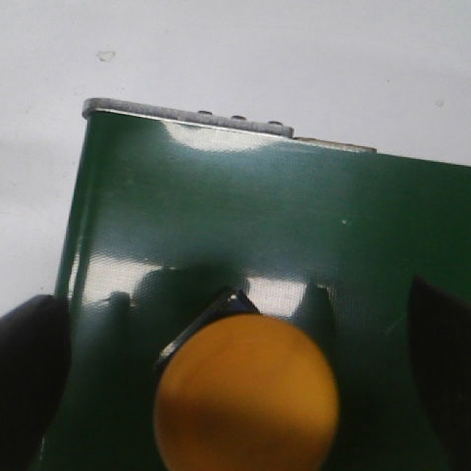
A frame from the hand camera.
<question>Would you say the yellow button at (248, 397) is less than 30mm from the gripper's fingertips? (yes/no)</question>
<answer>Yes</answer>
